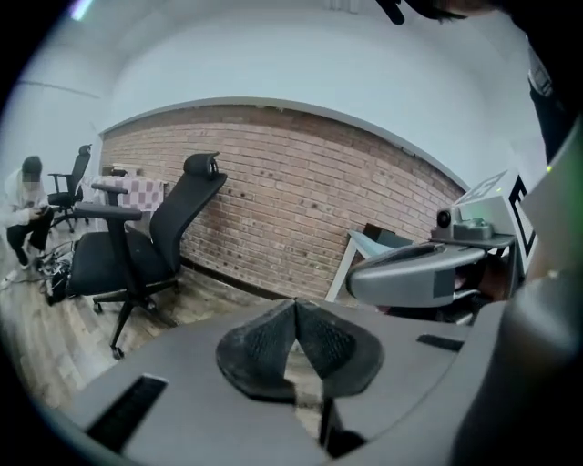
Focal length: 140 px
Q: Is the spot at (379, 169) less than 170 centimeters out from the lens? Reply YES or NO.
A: YES.
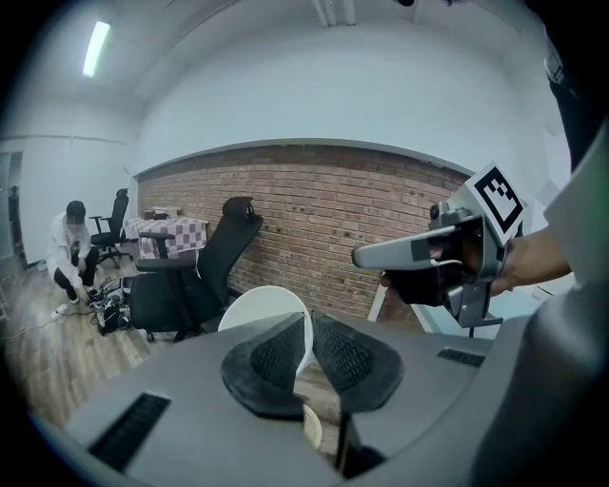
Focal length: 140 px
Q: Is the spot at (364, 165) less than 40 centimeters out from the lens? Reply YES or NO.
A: NO.
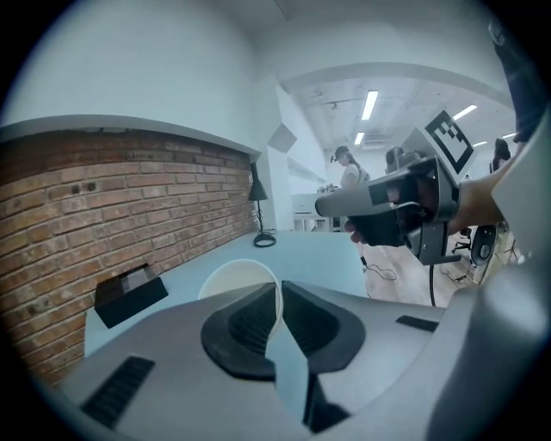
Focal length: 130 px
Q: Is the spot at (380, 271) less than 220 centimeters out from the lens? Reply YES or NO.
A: YES.
